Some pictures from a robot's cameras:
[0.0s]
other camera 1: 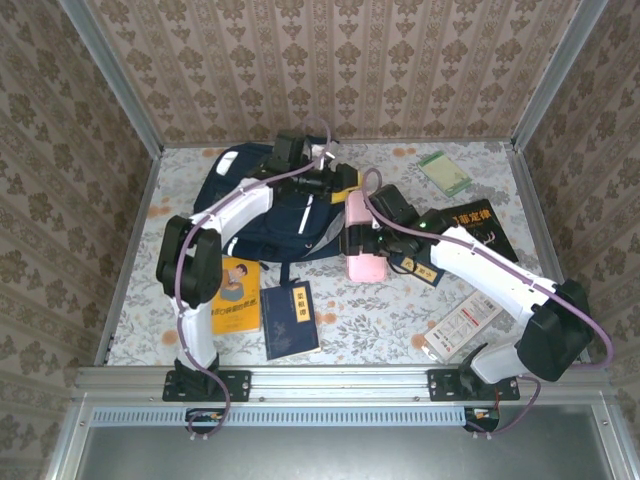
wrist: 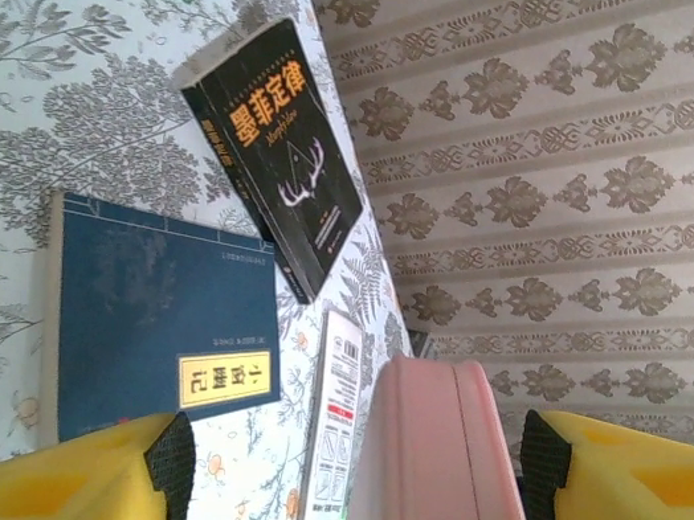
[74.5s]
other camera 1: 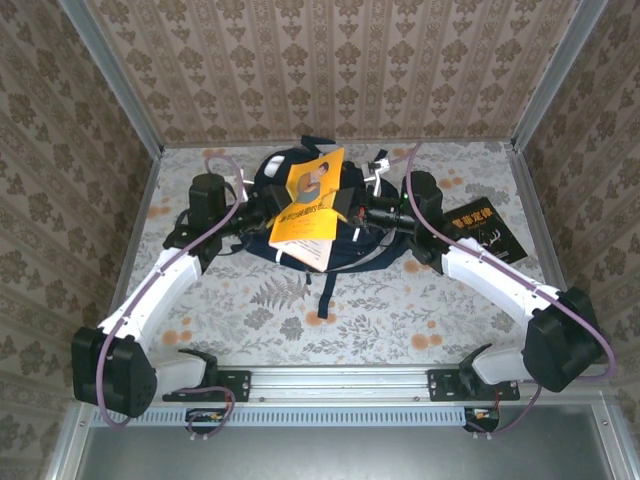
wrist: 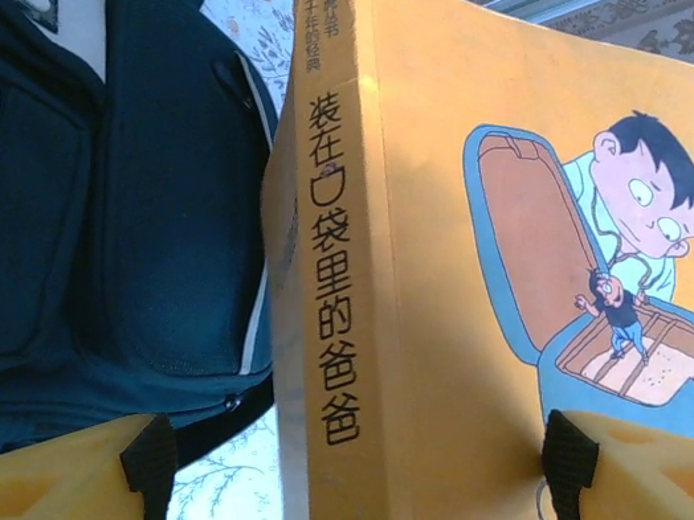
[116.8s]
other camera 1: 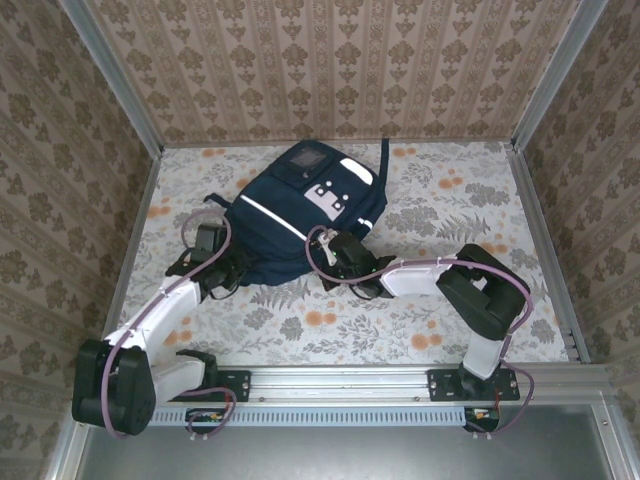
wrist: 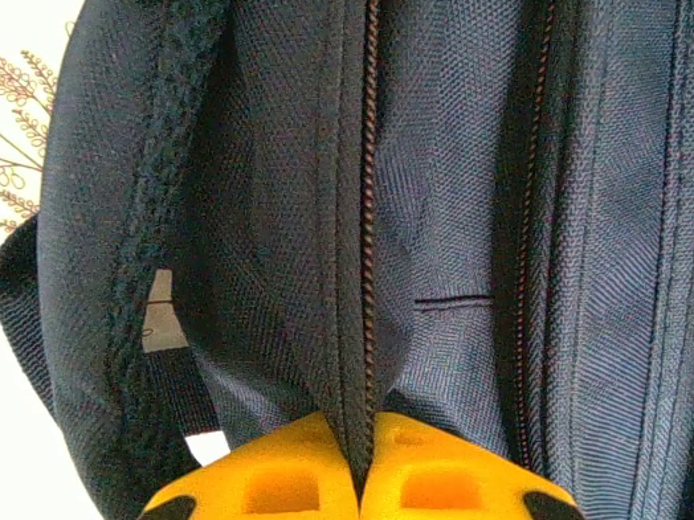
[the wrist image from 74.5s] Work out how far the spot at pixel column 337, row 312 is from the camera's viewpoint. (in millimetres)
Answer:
roughly 83 millimeters
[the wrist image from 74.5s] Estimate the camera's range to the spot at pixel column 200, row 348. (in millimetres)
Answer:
roughly 267 millimeters
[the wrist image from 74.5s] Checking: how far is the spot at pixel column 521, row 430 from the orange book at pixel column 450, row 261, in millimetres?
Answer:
roughly 33 millimeters
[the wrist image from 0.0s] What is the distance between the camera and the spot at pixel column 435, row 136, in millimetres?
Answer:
roughly 638 millimeters
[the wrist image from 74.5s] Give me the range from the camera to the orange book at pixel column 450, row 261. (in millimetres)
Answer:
roughly 95 millimeters
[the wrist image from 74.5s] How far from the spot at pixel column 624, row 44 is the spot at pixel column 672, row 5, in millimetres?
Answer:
roughly 71 millimeters
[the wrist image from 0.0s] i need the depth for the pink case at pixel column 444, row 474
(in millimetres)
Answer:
roughly 107 millimeters
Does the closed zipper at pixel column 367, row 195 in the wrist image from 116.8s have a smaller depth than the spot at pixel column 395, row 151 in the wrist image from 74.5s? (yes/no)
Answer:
yes
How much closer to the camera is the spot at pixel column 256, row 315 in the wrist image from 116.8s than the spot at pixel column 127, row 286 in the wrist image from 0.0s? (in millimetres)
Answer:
203 millimeters
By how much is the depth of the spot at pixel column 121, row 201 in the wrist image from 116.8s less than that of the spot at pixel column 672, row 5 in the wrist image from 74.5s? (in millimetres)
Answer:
610 millimeters
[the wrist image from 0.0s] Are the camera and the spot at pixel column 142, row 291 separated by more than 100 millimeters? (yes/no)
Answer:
yes
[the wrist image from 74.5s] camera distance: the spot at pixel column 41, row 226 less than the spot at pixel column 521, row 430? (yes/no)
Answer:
no
